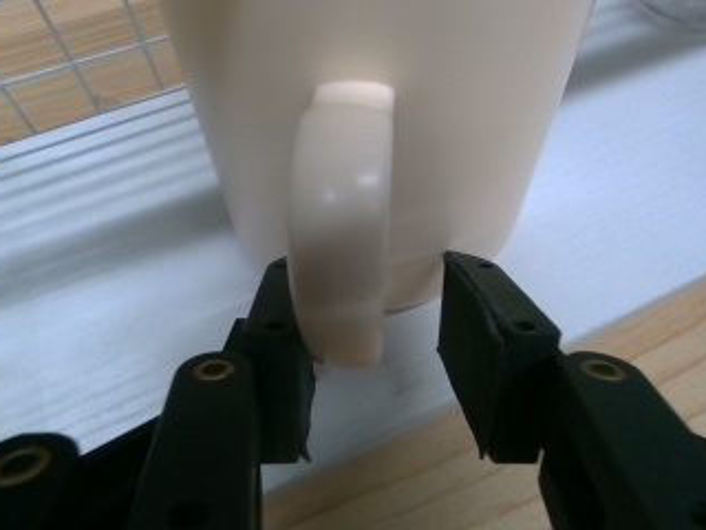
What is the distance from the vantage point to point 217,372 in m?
0.067

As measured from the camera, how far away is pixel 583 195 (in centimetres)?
15.2

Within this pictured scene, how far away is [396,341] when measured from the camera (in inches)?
5.06

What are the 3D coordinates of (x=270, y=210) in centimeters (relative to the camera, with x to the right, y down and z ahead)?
(-2.0, -1.3, 11.3)

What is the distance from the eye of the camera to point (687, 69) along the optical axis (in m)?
0.182

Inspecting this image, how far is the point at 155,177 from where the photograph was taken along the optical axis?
16.0 centimetres

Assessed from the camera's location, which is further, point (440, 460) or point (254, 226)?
point (440, 460)

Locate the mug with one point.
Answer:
(382,133)

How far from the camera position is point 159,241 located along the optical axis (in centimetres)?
14.6

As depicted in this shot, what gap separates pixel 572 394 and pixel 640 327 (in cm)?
10.0

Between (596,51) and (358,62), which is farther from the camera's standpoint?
(596,51)

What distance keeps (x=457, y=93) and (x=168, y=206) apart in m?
0.104

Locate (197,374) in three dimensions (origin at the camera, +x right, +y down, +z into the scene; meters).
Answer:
(-0.022, 0.015, 0.065)

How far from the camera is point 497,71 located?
0.286 feet

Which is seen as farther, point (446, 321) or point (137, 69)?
point (137, 69)

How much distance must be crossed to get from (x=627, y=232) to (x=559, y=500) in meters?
0.103

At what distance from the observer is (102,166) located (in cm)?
16.4

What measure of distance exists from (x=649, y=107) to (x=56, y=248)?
0.206m
